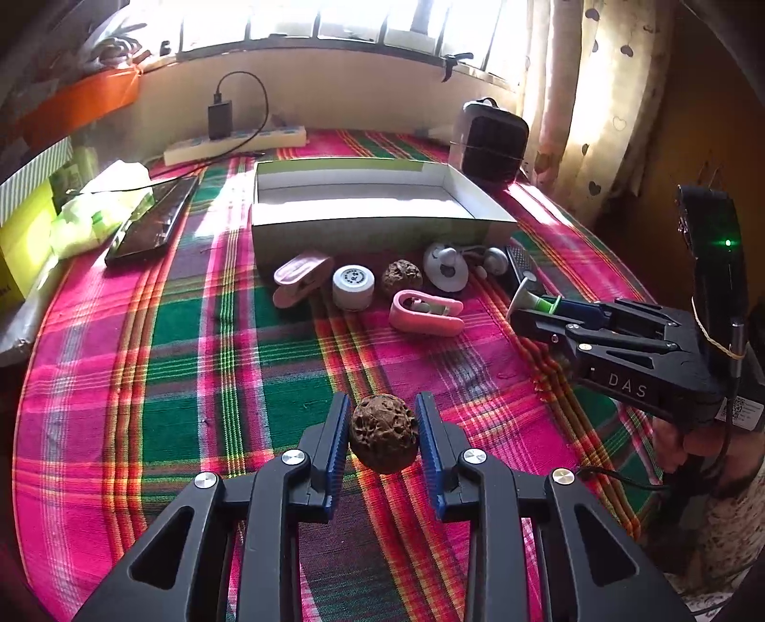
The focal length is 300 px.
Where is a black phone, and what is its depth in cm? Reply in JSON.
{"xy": [144, 236], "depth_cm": 20.7}
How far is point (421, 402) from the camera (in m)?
0.109
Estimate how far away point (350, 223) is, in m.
0.204
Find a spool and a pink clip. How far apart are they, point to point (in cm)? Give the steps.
Spool: pixel (352, 282), depth ≈ 18.5 cm
Pink clip: pixel (415, 312), depth ≈ 17.8 cm
Offset in the image plane ≈ 4.4 cm
Depth offset = 18.5 - 17.8 = 0.7 cm
Distance = √(offset in the image plane² + depth offset²) = √(4.4² + 0.7²) = 4.5 cm
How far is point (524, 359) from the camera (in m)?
0.190
